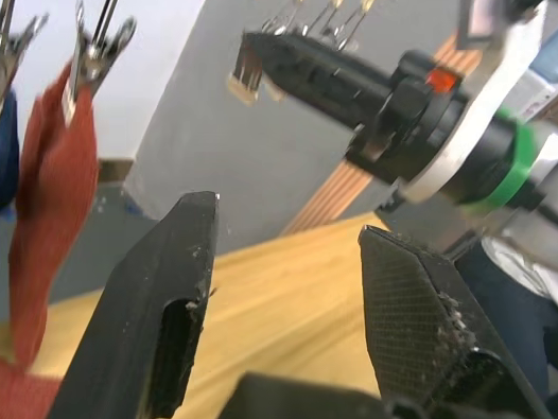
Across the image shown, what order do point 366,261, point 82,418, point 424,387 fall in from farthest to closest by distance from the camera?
point 366,261, point 424,387, point 82,418

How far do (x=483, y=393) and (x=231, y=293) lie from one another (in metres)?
0.338

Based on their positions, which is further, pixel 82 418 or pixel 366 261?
pixel 366 261

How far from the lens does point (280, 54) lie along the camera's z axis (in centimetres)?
18.2

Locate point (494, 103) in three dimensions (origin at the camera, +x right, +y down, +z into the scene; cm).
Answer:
(9.4, -4.6, 18.4)

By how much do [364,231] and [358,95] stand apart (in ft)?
0.321

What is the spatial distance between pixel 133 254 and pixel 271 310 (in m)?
0.331

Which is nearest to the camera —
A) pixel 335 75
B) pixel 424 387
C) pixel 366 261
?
pixel 424 387

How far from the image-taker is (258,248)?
44.6 centimetres

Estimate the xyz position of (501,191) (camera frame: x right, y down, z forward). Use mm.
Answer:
(105, -9, 201)

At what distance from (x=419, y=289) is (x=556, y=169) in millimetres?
165

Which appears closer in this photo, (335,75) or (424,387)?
(424,387)

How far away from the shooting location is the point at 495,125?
0.633 feet

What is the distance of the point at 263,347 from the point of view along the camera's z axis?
357mm

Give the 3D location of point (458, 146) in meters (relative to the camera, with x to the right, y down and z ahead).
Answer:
(0.079, -0.028, 0.186)

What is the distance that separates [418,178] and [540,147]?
59 mm

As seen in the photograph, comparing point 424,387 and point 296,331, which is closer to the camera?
point 424,387

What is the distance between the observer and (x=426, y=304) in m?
0.072

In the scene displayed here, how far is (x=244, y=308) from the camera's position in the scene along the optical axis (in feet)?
1.253

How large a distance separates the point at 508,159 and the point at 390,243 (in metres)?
0.139

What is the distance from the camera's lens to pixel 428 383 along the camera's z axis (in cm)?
6.8

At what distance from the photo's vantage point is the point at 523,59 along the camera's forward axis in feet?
0.586

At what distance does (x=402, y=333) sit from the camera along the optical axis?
0.254 feet
